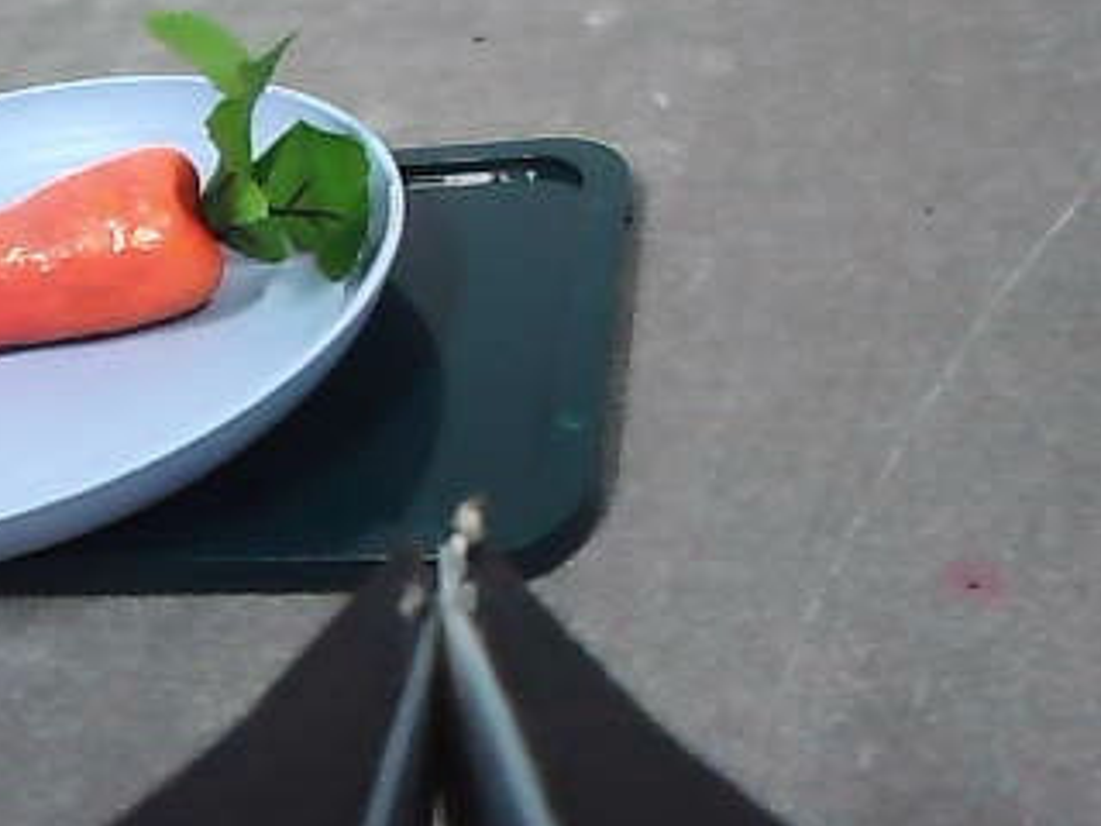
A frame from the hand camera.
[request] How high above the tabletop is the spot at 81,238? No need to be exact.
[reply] 39 millimetres
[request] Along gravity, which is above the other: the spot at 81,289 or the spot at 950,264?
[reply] the spot at 81,289
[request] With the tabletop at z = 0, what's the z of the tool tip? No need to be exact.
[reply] 125 millimetres
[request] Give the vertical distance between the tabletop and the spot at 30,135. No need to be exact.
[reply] 24 millimetres
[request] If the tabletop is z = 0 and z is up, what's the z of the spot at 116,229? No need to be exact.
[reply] 39 millimetres
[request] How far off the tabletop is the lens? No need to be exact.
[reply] 217 millimetres
